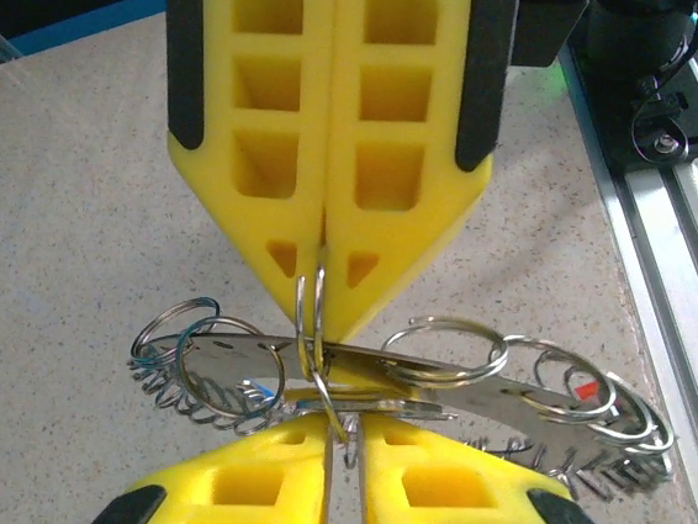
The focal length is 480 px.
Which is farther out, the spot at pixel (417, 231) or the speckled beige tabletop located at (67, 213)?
the speckled beige tabletop located at (67, 213)
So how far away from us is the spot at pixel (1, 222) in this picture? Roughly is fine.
511 mm
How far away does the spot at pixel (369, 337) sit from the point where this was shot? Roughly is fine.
341 mm
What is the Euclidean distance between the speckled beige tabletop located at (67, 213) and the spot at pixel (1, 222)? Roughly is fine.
92 mm
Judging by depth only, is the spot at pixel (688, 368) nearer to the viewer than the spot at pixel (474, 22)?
no
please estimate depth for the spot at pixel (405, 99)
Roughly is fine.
75 mm
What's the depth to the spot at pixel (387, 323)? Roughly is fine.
341 mm
